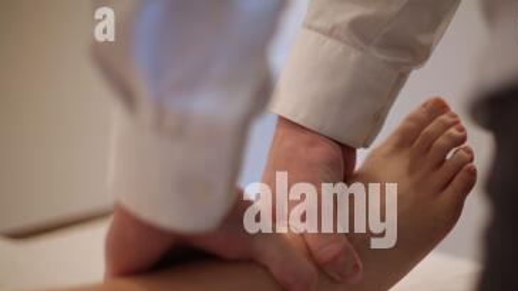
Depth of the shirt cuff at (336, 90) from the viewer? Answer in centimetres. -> 85.2 cm, roughly.
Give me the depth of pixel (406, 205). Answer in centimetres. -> Roughly 87.4 cm.
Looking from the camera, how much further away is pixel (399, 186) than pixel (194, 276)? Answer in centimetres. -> Roughly 17.1 cm.
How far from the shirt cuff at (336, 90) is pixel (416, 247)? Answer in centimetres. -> About 14.3 cm.
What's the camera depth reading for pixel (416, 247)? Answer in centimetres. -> Roughly 87.0 cm.
